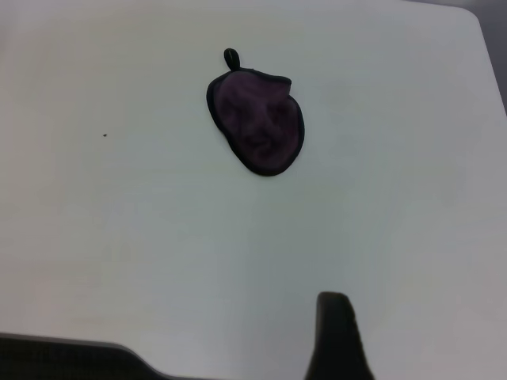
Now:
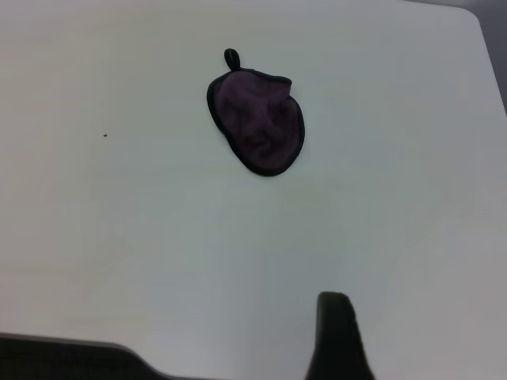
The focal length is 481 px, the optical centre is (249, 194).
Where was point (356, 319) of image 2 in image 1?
[356, 319]
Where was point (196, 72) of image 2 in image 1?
[195, 72]
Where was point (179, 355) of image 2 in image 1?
[179, 355]
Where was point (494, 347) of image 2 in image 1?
[495, 346]
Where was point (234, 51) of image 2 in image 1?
[234, 50]
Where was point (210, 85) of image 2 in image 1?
[210, 84]
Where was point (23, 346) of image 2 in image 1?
[22, 346]
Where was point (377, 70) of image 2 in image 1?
[377, 69]
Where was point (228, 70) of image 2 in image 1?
[228, 69]
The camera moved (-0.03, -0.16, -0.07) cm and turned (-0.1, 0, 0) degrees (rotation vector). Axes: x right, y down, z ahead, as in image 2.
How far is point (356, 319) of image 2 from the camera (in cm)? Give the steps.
In image 1: (356, 319)
Lens distortion: small
Corrected for the turn = (356, 319) rotated by (0.1, 0, 0) degrees = (356, 318)
Shift in y = 318 - 319 = -1 px, too small to triangulate
Estimated depth ≈ 48.9 cm
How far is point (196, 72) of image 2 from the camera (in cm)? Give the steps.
In image 1: (195, 72)
Lens distortion: small
Corrected for the turn = (195, 72) rotated by (0.1, 0, 0) degrees = (195, 71)
Shift in x = 195 - 196 = -1 px, too small to triangulate
Estimated depth ≈ 65.1 cm
